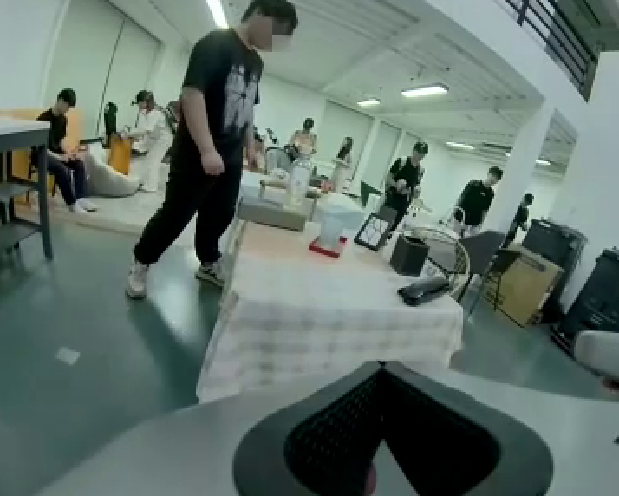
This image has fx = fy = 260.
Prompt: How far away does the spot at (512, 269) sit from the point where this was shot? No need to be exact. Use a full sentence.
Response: The distance from the camera to the spot at (512, 269) is 2.0 m.

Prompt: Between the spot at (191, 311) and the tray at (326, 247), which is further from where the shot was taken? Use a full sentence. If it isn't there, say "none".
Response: Out of the tray at (326, 247) and the spot at (191, 311), the one further from the camera is the spot at (191, 311).

